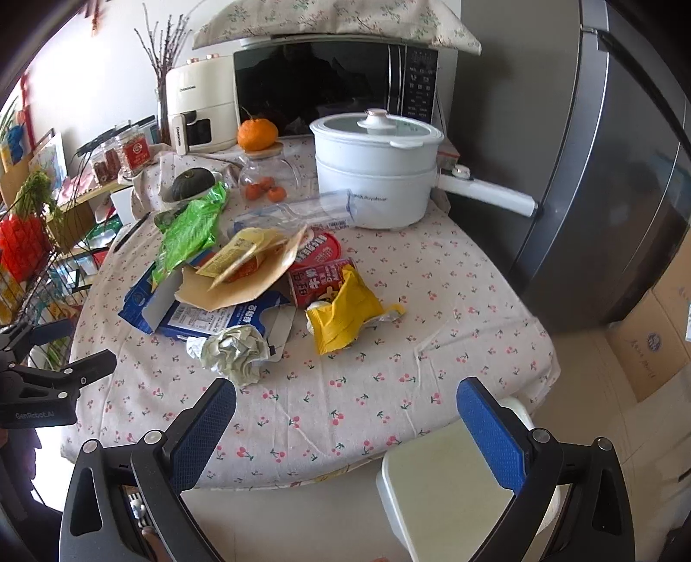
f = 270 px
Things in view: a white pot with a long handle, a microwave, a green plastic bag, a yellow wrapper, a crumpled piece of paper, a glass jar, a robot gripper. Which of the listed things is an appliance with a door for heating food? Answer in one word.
Microwave
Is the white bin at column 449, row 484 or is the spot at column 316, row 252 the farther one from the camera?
The spot at column 316, row 252
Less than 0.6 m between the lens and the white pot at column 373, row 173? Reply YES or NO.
YES
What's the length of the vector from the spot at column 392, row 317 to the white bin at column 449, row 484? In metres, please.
Approximately 0.229 m
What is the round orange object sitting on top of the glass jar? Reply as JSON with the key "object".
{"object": "small pumpkin"}
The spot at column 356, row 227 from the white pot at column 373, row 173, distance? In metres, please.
Approximately 0.124 m
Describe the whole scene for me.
A table covered with a floral cloth holds a pile of wrappers, bags and cardboard, with a white lidded pot and a microwave behind them. A tall grey appliance stands to the right, and a white bin sits on the tiled floor beside the table. Two black gripper fingers with blue pads reach in from the bottom of the picture.
